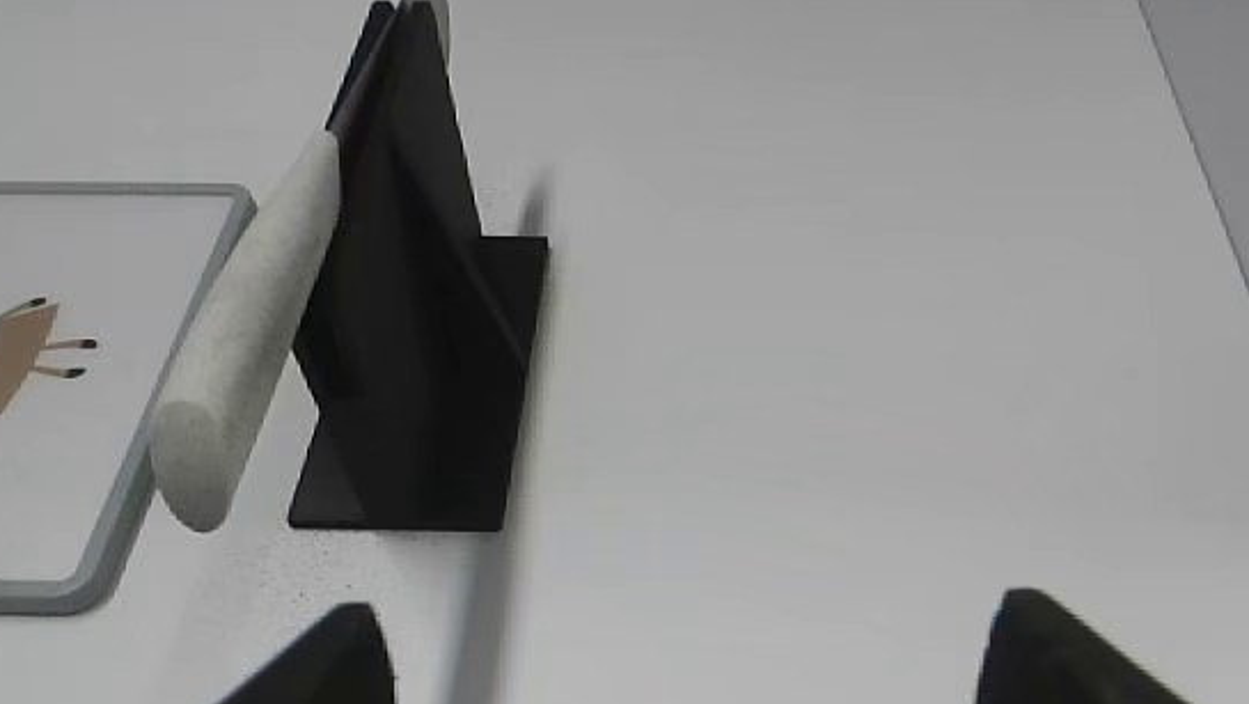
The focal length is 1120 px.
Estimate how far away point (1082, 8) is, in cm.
61.4
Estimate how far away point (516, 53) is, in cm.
59.3
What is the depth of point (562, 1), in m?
0.623
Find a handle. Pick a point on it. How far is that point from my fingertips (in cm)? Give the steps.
Where the fingertips would meet: at (692, 686), depth ≈ 12.1 cm
Handle: at (218, 390), depth ≈ 25.8 cm
Ahead = object depth - fingertip depth = 25.8 - 12.1 = 13.7 cm
Right of the fingertips ≈ -10.9 cm
Down from the fingertips ≈ -3.9 cm
Total distance = sqrt(ahead^2 + right^2 + down^2) = sqrt(13.7^2 + (-10.9)^2 + (-3.9)^2) = 17.9 cm
